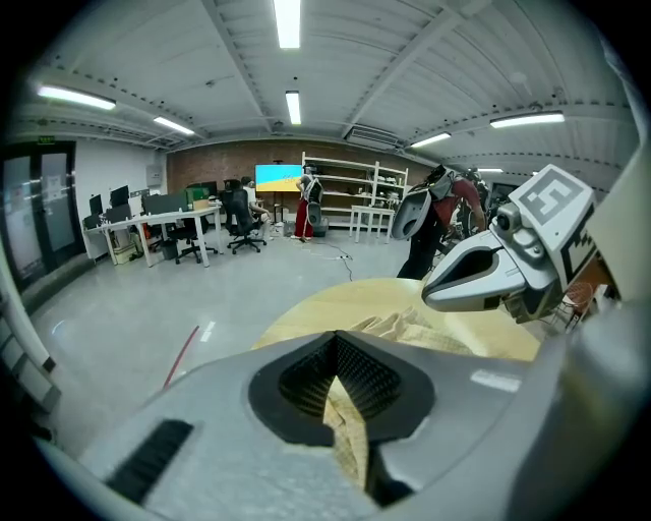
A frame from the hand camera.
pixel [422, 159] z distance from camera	4.09 m
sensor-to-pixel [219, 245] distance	2.18 m
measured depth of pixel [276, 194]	4.04 m
